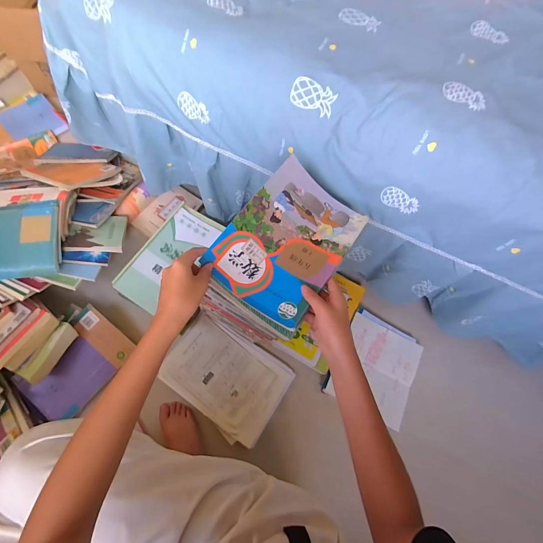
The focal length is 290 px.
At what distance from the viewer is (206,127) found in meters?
0.580

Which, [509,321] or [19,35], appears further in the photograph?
[19,35]

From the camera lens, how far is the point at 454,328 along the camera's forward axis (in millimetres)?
836

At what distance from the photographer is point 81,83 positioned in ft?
2.312

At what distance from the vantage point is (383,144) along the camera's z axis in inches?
19.97

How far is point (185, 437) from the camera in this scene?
707mm

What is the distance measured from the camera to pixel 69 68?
0.672 meters

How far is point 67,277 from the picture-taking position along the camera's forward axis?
2.295 feet

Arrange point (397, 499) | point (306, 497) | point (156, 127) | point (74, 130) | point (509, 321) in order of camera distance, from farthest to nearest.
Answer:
point (74, 130) → point (509, 321) → point (156, 127) → point (306, 497) → point (397, 499)

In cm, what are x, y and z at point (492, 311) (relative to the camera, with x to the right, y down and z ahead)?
(50.2, 9.3, 72.6)

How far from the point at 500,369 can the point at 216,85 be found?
999mm

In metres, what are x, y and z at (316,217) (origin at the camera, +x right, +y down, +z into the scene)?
(0.075, -0.099, 0.534)

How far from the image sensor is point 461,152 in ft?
1.570

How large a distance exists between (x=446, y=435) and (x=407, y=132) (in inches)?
32.97

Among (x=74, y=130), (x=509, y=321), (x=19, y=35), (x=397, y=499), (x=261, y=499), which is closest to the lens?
(x=397, y=499)

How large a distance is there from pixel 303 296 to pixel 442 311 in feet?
1.841

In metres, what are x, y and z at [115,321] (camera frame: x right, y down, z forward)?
(-0.492, 0.156, 0.858)

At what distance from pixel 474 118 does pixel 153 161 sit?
687mm

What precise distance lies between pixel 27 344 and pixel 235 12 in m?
0.840

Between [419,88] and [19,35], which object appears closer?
[419,88]

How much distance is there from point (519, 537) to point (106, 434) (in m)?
1.070

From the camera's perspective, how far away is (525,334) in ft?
2.553

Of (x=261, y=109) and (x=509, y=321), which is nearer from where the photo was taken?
(x=261, y=109)
